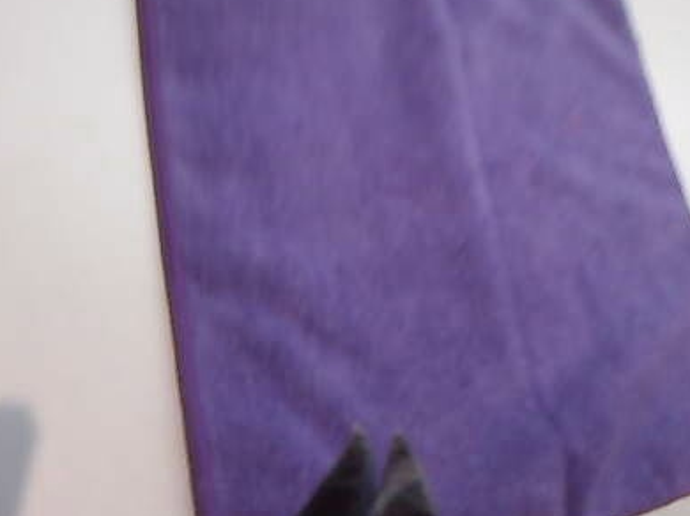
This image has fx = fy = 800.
Input: Suppose you drive the end effector forward by 9 centimetres. Would you still come up short of the cloth at 425,232? (yes/no)
Output: Yes.
